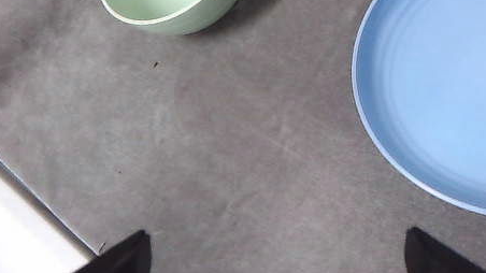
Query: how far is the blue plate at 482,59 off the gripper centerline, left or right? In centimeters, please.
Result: Right: 13 centimeters.
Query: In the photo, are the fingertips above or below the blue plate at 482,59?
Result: Below.
